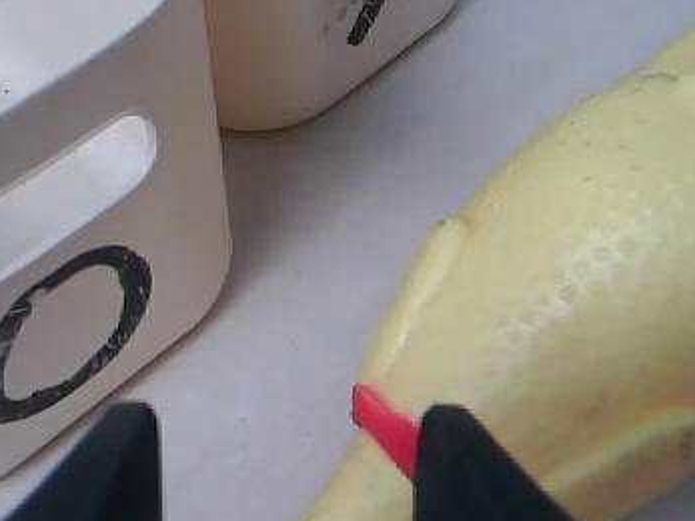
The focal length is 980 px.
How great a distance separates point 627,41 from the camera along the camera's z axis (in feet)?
1.453

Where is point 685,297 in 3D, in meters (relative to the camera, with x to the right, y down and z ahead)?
(0.072, 0.008, 0.220)

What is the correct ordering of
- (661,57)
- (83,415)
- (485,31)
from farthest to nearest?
(485,31), (83,415), (661,57)

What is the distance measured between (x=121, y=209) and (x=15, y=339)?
4.7cm

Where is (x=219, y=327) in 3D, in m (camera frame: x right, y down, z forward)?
(-0.046, 0.024, 0.356)

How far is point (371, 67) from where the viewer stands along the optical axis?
0.420 m

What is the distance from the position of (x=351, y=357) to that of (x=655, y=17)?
22.5 centimetres

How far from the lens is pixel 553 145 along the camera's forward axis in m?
0.241

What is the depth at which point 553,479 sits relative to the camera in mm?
231

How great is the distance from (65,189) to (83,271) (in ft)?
0.430

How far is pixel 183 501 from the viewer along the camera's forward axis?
31.5 centimetres

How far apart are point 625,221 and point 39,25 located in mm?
289

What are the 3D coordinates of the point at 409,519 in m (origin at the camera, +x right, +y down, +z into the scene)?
(0.014, 0.060, 0.234)

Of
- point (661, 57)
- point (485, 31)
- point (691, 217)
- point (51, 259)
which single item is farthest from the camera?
point (485, 31)

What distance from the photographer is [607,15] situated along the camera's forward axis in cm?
45.5

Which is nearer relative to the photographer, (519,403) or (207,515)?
(519,403)

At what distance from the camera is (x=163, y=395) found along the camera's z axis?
339 mm

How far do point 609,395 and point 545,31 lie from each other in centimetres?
26.3

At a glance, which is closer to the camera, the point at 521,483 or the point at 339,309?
the point at 521,483

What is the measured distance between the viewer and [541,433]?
0.227 m

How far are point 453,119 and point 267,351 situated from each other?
0.448 feet

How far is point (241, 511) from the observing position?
0.312 meters

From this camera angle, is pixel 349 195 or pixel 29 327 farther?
pixel 349 195
